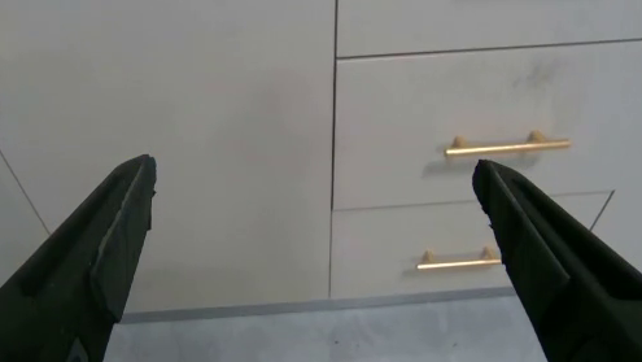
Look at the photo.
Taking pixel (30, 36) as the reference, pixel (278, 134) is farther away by 11 centimeters.
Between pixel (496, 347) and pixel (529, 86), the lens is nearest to pixel (529, 86).
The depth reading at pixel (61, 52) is 39 centimeters.
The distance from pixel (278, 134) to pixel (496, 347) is 57 centimeters.
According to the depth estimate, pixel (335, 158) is 52 centimeters from the camera.
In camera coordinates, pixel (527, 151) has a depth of 53 centimeters.
